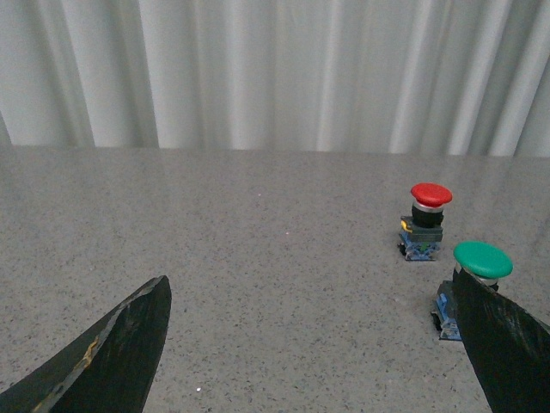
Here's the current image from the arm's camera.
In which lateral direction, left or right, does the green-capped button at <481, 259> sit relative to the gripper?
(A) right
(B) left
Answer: (A) right
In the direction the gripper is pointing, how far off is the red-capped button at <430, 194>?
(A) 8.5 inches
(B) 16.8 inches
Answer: (A) 8.5 inches
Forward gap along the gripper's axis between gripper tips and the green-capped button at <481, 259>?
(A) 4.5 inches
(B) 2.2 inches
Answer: (A) 4.5 inches
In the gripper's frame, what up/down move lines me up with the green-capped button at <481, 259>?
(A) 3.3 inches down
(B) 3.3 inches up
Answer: (A) 3.3 inches down
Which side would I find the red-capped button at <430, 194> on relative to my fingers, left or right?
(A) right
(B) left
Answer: (A) right
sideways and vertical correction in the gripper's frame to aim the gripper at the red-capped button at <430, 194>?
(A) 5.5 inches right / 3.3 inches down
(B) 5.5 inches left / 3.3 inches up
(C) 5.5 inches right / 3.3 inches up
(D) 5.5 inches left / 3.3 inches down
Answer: (A) 5.5 inches right / 3.3 inches down
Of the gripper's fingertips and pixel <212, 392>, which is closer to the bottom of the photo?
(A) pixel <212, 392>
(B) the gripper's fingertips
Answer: (A) pixel <212, 392>
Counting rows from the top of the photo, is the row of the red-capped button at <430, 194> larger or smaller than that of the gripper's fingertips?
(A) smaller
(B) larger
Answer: (A) smaller
